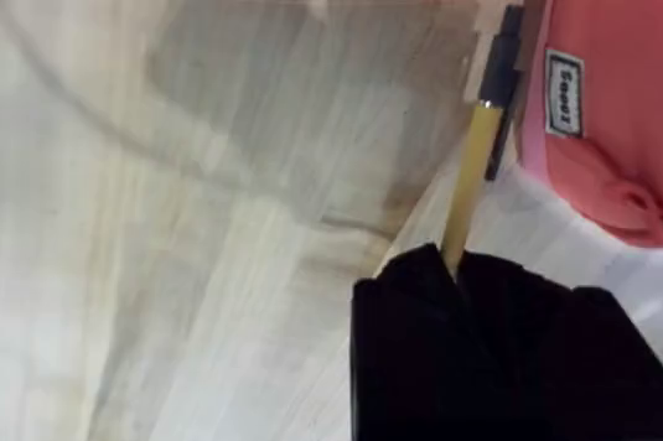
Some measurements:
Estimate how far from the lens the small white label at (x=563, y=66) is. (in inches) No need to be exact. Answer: Approximately 7 in.
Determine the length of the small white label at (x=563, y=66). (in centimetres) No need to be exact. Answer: Approximately 3 cm.
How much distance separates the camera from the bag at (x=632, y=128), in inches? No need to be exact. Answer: Approximately 6 in.
